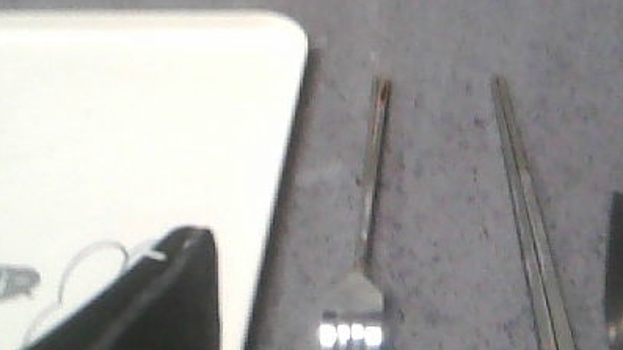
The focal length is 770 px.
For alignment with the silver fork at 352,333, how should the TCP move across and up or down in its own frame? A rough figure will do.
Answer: Shift it 0.02 meters to the left and 0.14 meters down.
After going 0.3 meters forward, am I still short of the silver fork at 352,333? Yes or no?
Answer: No.
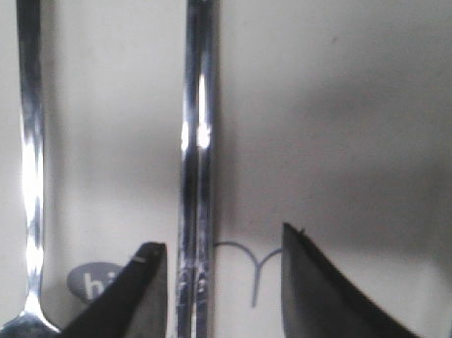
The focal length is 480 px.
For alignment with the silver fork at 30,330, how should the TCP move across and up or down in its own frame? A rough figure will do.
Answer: Shift it 0.06 meters to the left and 0.04 meters down.
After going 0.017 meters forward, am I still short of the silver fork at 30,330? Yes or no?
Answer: Yes.
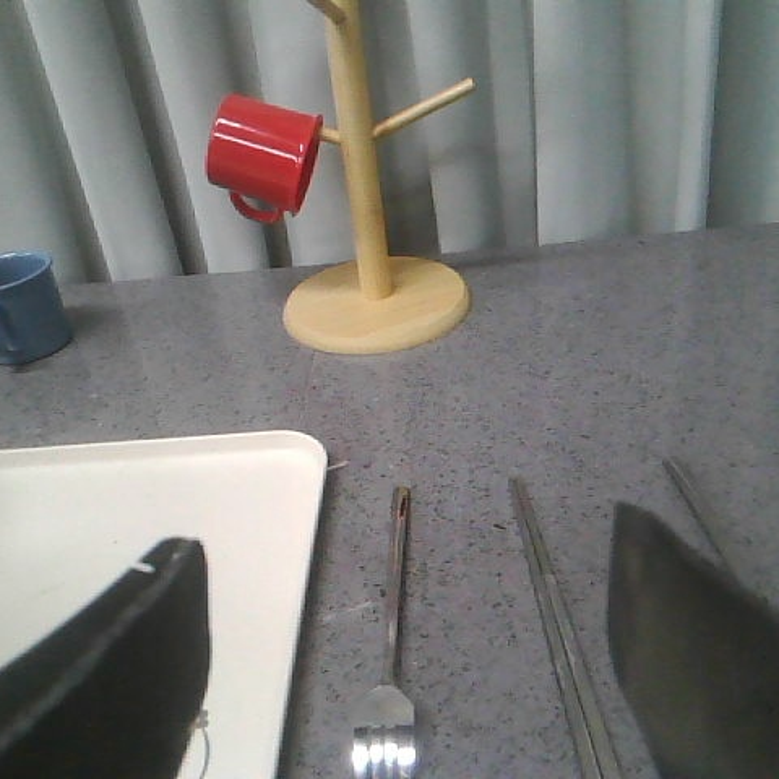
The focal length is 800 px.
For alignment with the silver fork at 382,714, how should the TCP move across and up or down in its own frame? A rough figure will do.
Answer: Shift it 0.01 meters to the left and 0.18 meters down.
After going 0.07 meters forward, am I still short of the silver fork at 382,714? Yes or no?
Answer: Yes.
